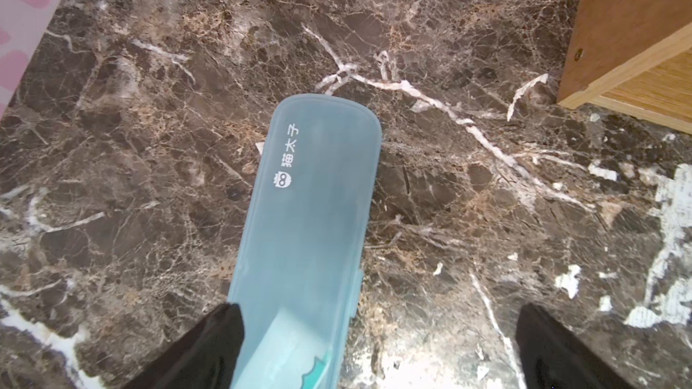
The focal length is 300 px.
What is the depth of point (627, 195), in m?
0.191
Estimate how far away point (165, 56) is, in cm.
22.2
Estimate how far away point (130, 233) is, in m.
0.203
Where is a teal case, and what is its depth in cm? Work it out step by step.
Pixel: (295, 290)
Edge pixels: (239, 249), (362, 272)
Apparent size = √((362 − 239)² + (272 − 249)²) = 125 px
Real size ≈ 7.7 cm
Distance from the camera = focal length × real size / apparent size = 300 × 7.7 / 125 = 18.5 cm
